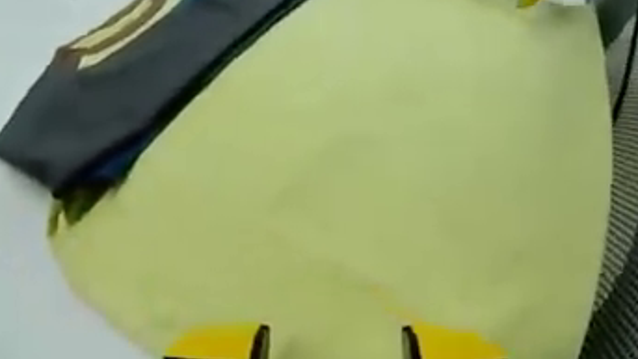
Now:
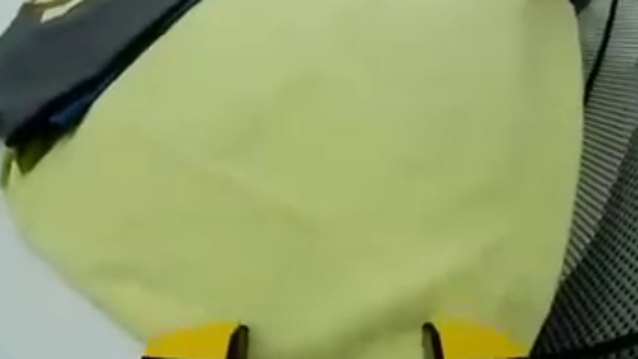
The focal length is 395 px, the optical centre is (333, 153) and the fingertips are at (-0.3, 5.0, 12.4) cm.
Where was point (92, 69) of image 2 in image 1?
[137, 123]
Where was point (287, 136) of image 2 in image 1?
[334, 194]
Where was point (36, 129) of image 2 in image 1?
[82, 181]
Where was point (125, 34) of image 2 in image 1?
[168, 87]
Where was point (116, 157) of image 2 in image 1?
[166, 213]
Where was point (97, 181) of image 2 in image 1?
[148, 236]
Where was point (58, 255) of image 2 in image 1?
[107, 306]
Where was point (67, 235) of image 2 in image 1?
[119, 288]
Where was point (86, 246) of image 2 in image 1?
[135, 298]
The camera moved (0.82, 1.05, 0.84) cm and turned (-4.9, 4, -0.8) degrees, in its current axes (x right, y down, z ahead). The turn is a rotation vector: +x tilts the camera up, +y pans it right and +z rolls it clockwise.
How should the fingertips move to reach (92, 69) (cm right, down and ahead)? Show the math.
Match in image 1: (137, 123)
Lens distortion: too large to triangulate
Estimated depth ≈ 19.4 cm
Right of the camera ≈ -14.0 cm
Down from the camera ≈ -4.8 cm
Offset = (right, down, depth) − fingertips = (-14.0, -4.8, 19.4) − (-0.3, 5.0, 12.4) = (-13.7, -9.8, 7.0) cm
Is that point where the fingertips would close? no
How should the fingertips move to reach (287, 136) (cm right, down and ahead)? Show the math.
Match in image 1: (334, 194)
Lens distortion: small
With the camera's turn undone = (334, 194) rotated by (4.9, -4, 0.8) degrees = (306, 160)
Disparity in y = 160 − 136 = 24 px
Pixels from centre = 160 − 153 = 7 px
Depth = (focal length × move down − pixels from centre × move ahead) ÷ disparity = (395 × 1.05 − 7 × 0.84) ÷ 24 = (414.75 − 5.88) ÷ 24 = 408.87 ÷ 24 = 17.0 cm
Right of the camera = (x − centre x) × depth ÷ focal length = (287 − 333) × 17.0 ÷ 395 = -2.0 cm
Down from the camera = (y − centre y) × depth ÷ focal length = (136 − 153) × 17.0 ÷ 395 = -0.7 cm
Offset = (right, down, depth) − fingertips = (-2.0, -0.7, 17.0) − (-0.3, 5.0, 12.4) = (-1.7, -5.7, 4.6) cm
Is that point where the fingertips would close? no
